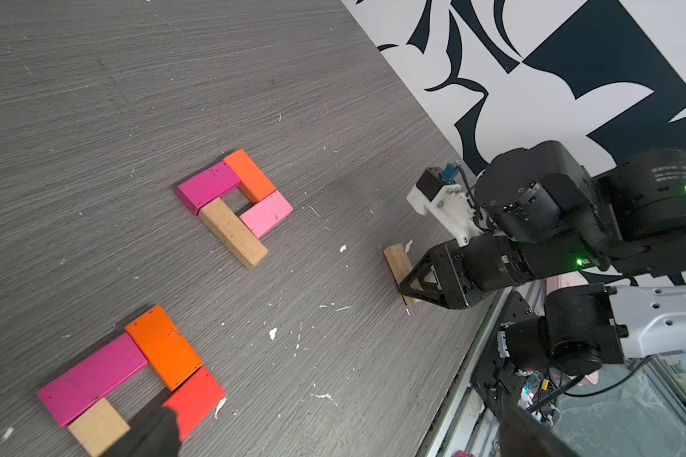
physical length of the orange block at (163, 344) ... 0.060 m
